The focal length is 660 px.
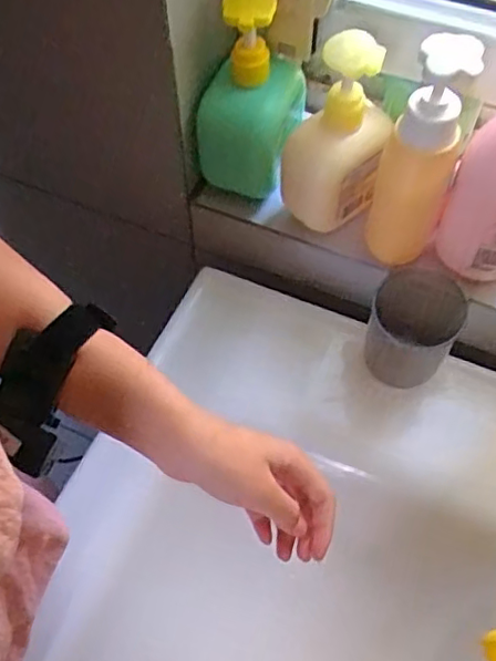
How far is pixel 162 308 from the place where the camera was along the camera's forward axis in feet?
2.451

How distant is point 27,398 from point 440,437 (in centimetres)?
35.6

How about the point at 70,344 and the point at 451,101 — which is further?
the point at 451,101

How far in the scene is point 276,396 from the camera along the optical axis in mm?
612

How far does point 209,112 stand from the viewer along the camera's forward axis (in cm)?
59.7

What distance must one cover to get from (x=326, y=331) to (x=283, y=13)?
26.3 cm

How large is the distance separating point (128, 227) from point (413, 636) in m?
0.488

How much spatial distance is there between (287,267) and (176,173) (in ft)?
0.453

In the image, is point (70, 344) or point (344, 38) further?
point (344, 38)

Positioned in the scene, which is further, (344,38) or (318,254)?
(318,254)

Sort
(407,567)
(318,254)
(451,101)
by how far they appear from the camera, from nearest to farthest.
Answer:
1. (451,101)
2. (407,567)
3. (318,254)

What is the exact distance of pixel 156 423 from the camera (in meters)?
0.387

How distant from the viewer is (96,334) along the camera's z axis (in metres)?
0.384

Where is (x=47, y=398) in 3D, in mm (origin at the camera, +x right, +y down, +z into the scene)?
(-121, 42, 388)

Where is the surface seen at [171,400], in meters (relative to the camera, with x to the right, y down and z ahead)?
(-0.046, 0.043, 0.386)

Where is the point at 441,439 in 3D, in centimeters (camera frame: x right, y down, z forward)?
(16.7, 9.7, 57.1)

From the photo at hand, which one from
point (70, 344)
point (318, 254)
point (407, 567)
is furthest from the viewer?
point (318, 254)

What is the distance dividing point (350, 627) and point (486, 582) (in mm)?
123

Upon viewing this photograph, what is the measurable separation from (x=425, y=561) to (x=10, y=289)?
40.2cm

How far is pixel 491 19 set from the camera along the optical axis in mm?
515

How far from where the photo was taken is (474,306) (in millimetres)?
580

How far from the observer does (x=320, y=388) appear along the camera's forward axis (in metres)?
0.596

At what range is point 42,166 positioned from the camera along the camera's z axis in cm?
71.0
